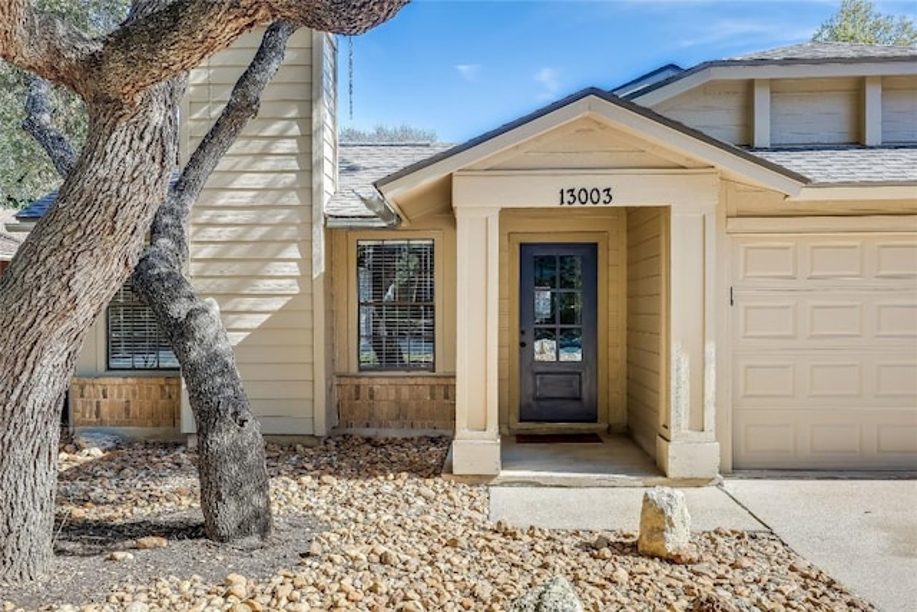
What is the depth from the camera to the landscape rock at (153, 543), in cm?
395.5
